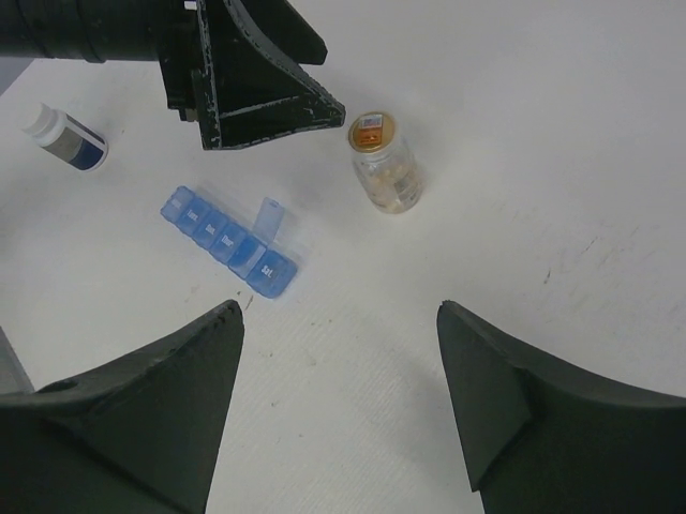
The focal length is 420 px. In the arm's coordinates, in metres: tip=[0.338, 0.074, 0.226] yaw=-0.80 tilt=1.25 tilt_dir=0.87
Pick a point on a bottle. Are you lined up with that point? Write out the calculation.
Bottle: pixel (384, 163)
Spot straight below the gripper: (420, 366)
Offset right in the picture ≈ -0.008 m
Offset up in the picture ≈ 0.141 m
Picture right, in the arm's axes = (cos(yaw), sin(yaw)) = (cos(-0.80), sin(-0.80)) = (0.697, -0.717)
Picture up, in the arm's axes = (-sin(yaw), cos(yaw)) = (0.717, 0.697)
Move = offset right × picture right + offset up × picture up = -0.008 × (0.697, -0.717) + 0.141 × (0.717, 0.697) = (0.096, 0.104) m
Target = tip + move = (0.338, 0.074) + (0.096, 0.104) = (0.434, 0.178) m
Distance to move = √(0.096² + 0.104²) = 0.142 m
Lined up (within 0.02 m)? 0.142 ≥ 0.02, so no
